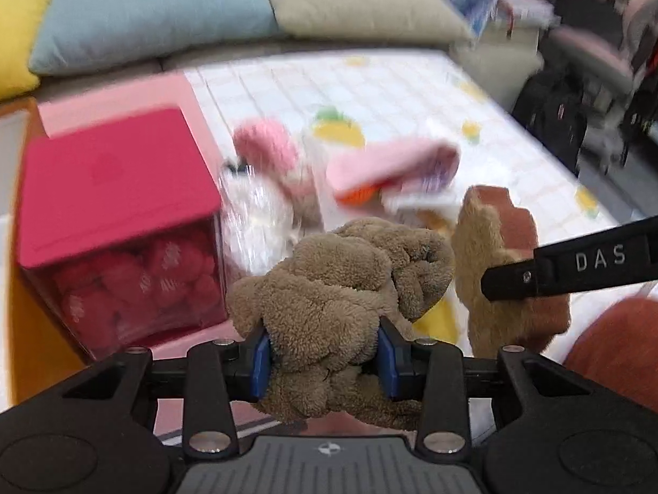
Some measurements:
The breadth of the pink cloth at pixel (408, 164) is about 3.8cm.
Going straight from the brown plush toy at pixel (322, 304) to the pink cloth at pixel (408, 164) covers 20.0cm.
